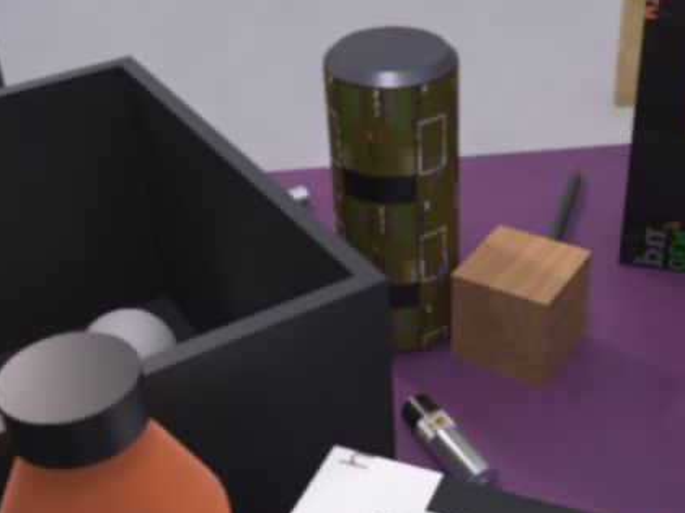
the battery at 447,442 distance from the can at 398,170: 107mm.
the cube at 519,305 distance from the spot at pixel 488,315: 17mm.
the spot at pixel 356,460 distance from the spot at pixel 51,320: 243mm.
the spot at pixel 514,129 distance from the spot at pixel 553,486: 2349mm.
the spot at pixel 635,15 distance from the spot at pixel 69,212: 2375mm.
